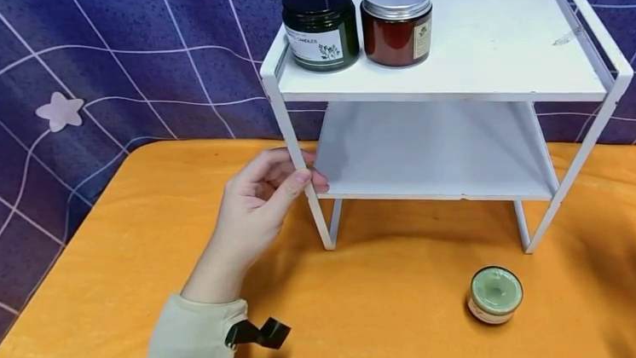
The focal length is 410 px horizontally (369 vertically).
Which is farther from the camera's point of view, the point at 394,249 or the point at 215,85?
the point at 215,85

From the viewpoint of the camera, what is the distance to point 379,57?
344 millimetres

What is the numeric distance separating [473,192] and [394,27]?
0.760 ft

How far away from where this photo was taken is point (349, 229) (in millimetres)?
620

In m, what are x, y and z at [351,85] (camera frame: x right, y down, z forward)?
(0.028, -0.088, 0.342)

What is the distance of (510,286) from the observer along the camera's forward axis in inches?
18.32

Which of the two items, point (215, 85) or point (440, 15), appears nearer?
point (440, 15)

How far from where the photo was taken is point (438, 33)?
0.369 meters

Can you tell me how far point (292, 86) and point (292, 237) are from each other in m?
0.336

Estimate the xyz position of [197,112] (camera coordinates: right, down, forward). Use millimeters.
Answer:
(-195, -124, 714)

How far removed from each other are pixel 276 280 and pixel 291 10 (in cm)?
40.5

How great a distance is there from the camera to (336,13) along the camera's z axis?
1.047ft

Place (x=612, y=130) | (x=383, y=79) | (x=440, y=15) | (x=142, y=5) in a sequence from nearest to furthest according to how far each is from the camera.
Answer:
(x=383, y=79), (x=440, y=15), (x=142, y=5), (x=612, y=130)

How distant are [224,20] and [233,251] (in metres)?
0.309

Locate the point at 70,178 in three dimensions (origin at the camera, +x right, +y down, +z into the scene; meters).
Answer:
(-0.391, -0.007, 0.758)

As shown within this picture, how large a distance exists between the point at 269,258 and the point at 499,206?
1.150 ft

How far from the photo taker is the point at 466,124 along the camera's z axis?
0.506 metres

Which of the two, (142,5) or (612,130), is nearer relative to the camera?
(142,5)

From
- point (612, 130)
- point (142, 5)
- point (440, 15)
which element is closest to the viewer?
point (440, 15)

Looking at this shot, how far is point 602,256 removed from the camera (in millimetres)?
522

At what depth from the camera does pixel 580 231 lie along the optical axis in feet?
1.819

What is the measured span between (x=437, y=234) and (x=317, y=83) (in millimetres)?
348

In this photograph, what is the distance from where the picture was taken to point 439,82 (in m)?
0.325
